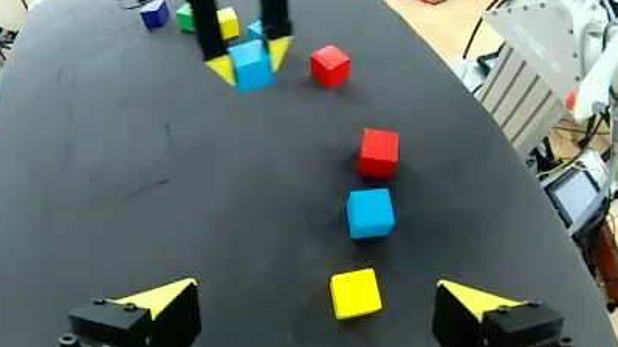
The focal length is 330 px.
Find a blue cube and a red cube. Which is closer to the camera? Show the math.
Blue cube: at (370, 209), depth ~ 24.4 cm
Red cube: at (329, 62), depth ~ 32.3 cm
Comparison: 24.4 < 32.3
Closer: blue cube
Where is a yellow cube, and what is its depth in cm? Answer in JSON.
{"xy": [353, 290], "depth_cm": 21.4}
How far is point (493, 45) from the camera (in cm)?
152.9
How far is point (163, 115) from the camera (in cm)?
32.6
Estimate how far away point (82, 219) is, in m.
0.26
